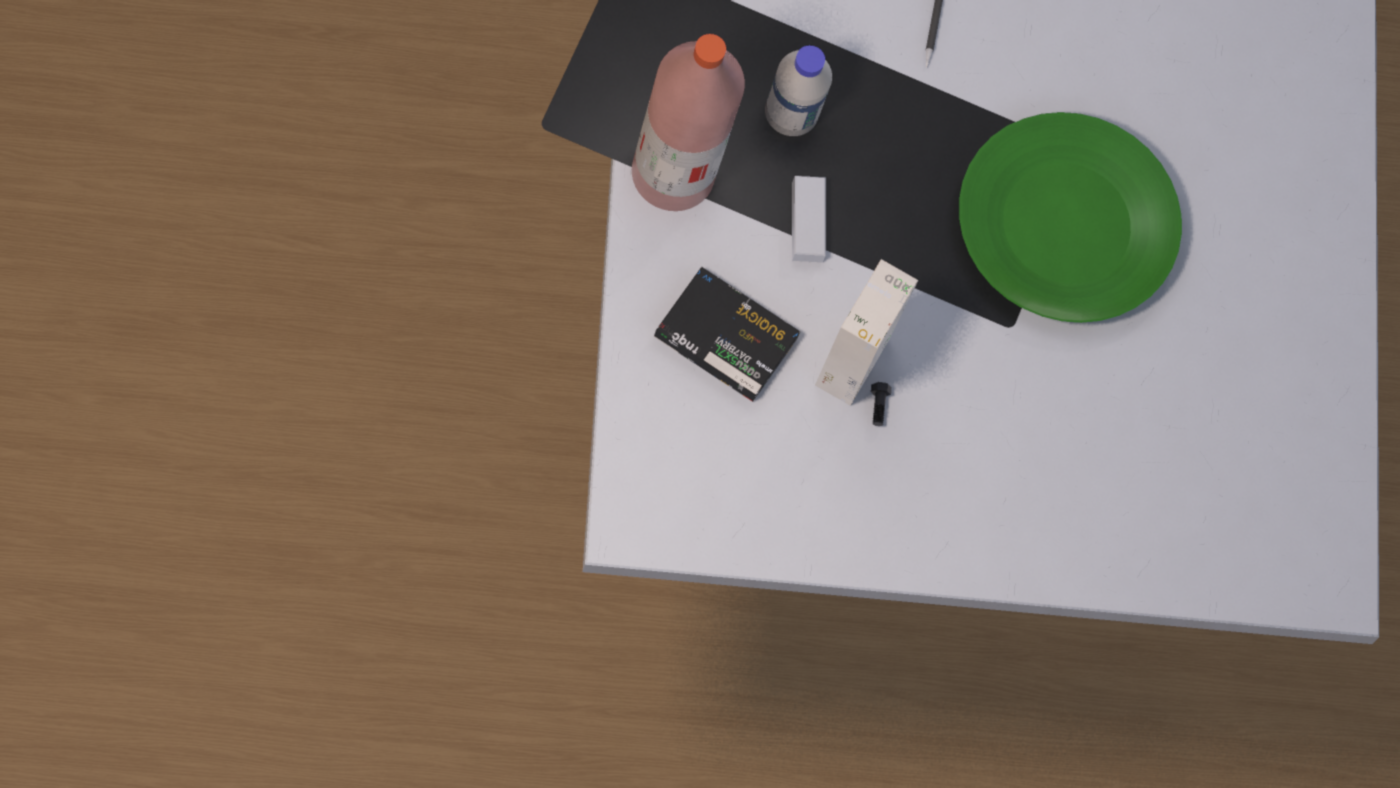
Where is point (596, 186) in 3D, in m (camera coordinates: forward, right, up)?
(5.014, -0.134, 0.269)

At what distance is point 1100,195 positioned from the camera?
4.101m

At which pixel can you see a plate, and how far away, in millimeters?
(1070, 217), 4088 millimeters

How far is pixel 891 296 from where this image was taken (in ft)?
12.630

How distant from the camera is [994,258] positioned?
13.291 feet

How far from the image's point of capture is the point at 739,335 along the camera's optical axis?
13.044ft

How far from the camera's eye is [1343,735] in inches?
192.41

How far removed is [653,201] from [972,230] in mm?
337

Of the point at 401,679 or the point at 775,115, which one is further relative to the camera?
the point at 401,679

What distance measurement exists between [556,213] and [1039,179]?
1.049 metres

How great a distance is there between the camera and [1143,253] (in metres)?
4.078

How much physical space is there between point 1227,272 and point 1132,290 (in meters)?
0.114

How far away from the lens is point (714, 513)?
12.899 ft

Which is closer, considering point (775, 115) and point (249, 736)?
point (775, 115)

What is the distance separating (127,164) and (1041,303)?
1.432 meters

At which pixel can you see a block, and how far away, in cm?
(808, 219), 403.1 cm

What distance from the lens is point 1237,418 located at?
403.9 centimetres

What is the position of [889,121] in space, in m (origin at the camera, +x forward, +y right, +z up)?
(4.104, 0.201, 0.290)
